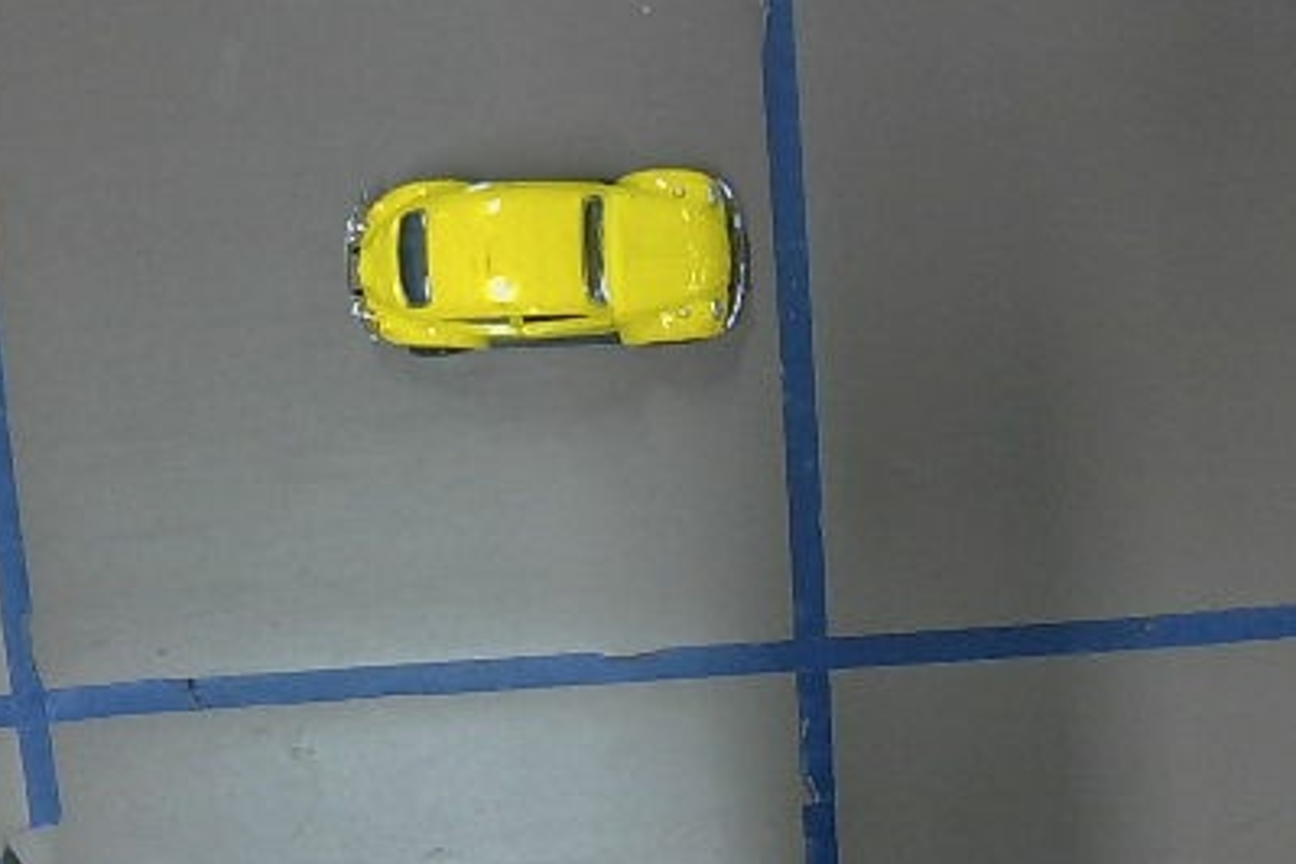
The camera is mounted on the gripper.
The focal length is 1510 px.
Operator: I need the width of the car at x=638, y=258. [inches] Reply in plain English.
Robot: The real-world width of the car at x=638, y=258 is close to 1.7 in.
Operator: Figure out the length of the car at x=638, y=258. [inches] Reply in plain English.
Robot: Taking its longest dimension, the car at x=638, y=258 measures about 4.4 in.
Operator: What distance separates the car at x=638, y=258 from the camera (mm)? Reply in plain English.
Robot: The camera sees the car at x=638, y=258 at a depth of 414 mm.
